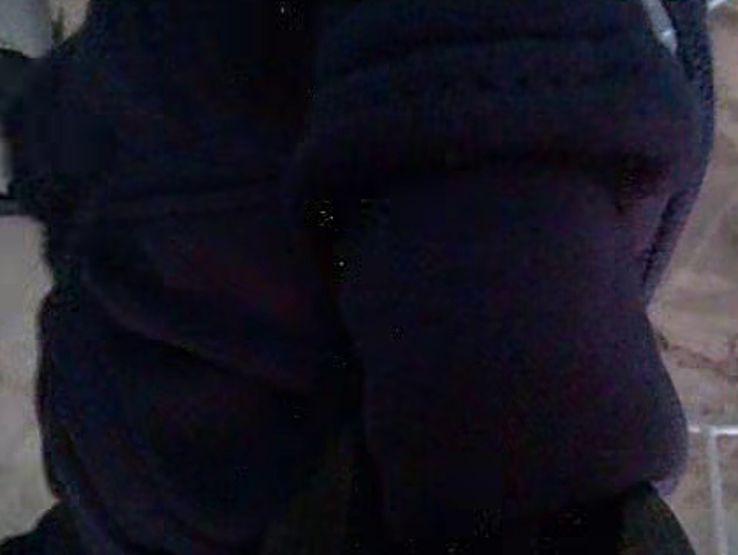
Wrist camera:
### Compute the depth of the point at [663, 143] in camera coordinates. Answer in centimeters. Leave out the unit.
6.1

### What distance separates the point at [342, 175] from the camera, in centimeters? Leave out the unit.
7.0

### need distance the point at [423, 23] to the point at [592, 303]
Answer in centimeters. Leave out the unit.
3.0

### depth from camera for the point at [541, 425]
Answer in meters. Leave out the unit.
0.060

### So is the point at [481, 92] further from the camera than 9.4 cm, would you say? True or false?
false

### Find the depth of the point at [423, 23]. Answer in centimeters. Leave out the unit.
6.7

